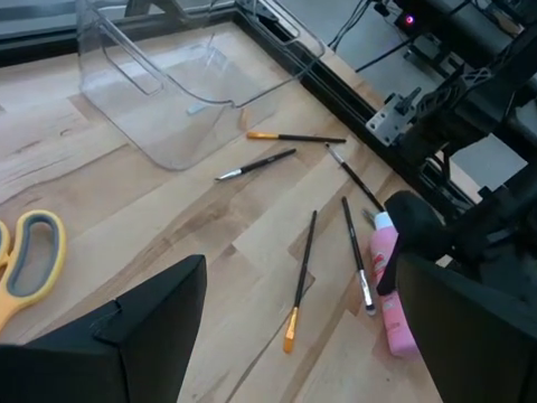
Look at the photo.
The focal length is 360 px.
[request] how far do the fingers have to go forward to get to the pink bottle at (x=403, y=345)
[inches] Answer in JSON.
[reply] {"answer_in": 7.3}
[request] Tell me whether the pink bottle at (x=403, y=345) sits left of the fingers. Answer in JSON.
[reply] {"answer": false}
